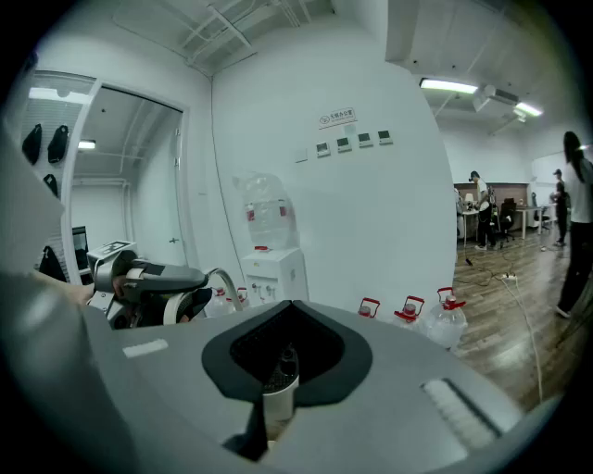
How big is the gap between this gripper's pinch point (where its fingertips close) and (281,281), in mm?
612

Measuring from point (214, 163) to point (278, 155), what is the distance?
66.8cm

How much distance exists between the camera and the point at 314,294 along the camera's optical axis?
95.9 cm

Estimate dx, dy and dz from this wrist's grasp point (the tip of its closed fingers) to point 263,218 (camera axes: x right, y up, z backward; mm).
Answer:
(-170, 141, -628)

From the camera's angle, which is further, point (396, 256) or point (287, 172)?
point (287, 172)

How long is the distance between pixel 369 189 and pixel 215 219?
1.25m

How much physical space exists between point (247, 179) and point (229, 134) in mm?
742

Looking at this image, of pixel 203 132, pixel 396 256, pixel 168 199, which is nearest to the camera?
pixel 396 256

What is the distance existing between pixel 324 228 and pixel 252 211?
441 mm

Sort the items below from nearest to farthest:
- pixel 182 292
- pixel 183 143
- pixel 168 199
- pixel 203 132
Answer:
pixel 182 292 → pixel 183 143 → pixel 203 132 → pixel 168 199

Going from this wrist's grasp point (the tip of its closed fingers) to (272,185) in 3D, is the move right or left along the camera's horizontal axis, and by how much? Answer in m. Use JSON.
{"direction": "left", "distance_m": 0.126}

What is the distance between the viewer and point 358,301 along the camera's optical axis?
848mm

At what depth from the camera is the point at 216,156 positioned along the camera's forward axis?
109.7cm

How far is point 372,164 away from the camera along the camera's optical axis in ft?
2.27

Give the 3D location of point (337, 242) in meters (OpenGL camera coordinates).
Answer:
(0.253, -0.042, -0.842)

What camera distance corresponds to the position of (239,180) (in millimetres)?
720

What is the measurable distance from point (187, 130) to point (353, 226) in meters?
1.62

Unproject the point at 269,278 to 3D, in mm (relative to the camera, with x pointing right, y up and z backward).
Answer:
(-144, -226, -710)

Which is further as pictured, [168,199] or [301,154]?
[168,199]

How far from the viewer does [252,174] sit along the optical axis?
27.80 inches

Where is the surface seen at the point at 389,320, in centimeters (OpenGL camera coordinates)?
(64.8, -59.7, -78.0)

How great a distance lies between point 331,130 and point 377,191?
47.2 centimetres

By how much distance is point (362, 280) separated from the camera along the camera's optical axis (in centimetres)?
81.7

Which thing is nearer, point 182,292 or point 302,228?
point 182,292

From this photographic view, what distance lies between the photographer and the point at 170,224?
123.2cm

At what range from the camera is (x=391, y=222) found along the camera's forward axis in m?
0.71

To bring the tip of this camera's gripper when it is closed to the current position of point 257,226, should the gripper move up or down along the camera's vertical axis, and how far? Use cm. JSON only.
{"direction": "up", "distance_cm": 10.2}
